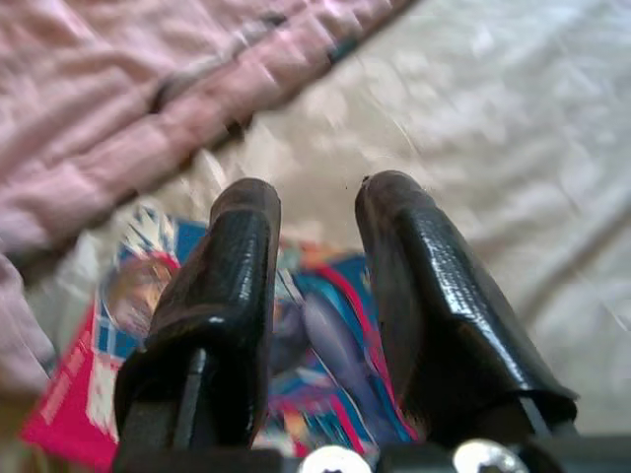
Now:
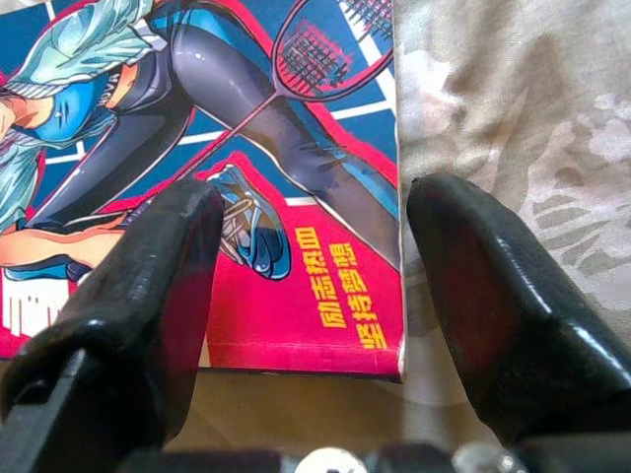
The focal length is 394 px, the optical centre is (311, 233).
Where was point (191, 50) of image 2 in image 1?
[318, 311]
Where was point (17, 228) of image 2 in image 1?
hidden
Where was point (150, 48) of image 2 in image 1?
[290, 296]
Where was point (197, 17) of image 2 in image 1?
[326, 289]
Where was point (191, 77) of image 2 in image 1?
[314, 330]
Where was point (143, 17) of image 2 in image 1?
[290, 271]
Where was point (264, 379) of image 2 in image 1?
out of view
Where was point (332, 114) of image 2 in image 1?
hidden
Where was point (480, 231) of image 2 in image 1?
on the gripper
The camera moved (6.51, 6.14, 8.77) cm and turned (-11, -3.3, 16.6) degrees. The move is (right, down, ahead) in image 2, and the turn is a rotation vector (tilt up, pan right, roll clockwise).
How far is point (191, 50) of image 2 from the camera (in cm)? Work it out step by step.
Same point in image 1: (318, 311)
Lens distortion: small
Corrected for the turn = (318, 311) rotated by (11, 3.3, -16.6) degrees = (351, 227)
Parallax in y = 227 - 50 = 177 px
Pixels from centre = 227 - 233 = -6 px
Depth = (focal length · move down - pixels from centre · move ahead) / parallax = (394 · 6.14 - (-6) · 8.77) / 177 = (2419.16 - (-52.62)) / 177 = 2471.78 / 177 = 14.0 cm
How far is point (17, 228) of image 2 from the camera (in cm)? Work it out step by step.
Same point in image 1: hidden, so can't triangulate
Estimated depth ≈ 14.1 cm
